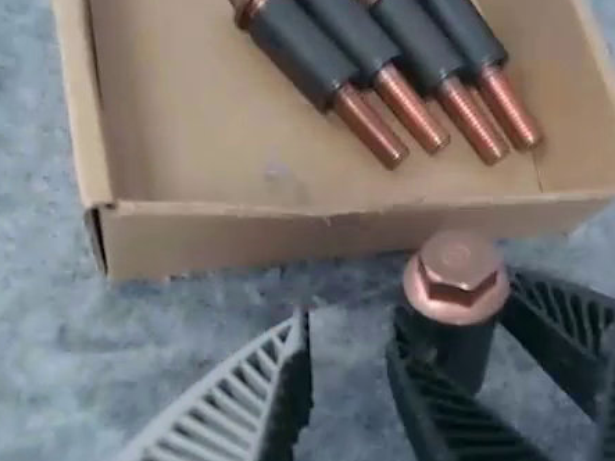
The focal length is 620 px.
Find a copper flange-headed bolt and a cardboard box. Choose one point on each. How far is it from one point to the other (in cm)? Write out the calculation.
Copper flange-headed bolt: pixel (268, 13), depth ≈ 20.0 cm
Cardboard box: pixel (210, 168), depth ≈ 18.7 cm
Offset in the image plane ≈ 5.3 cm
Depth offset = 20.0 − 18.7 = 1.3 cm
Straight-line distance = √(offset in the image plane² + depth offset²) = √(5.3² + 1.3²) = 5.5 cm
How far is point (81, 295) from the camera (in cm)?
16.1
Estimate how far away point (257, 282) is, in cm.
17.7
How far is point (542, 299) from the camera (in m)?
0.144
